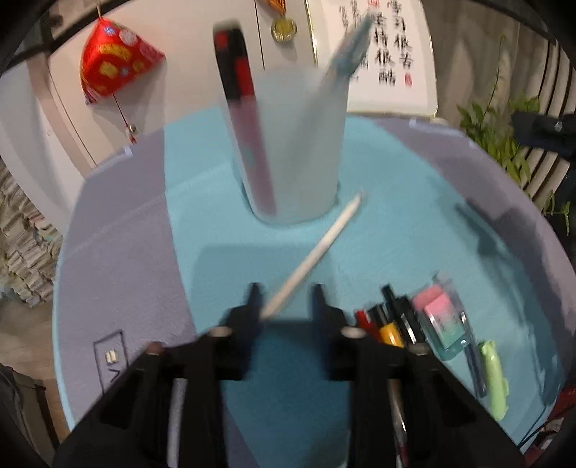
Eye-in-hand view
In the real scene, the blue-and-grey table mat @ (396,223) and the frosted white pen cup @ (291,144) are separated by 0.101m, point to point.
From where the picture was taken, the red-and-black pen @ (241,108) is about 0.083m away.
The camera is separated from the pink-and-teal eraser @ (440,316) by 0.100m.
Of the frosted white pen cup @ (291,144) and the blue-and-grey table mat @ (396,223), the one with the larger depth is the blue-and-grey table mat.
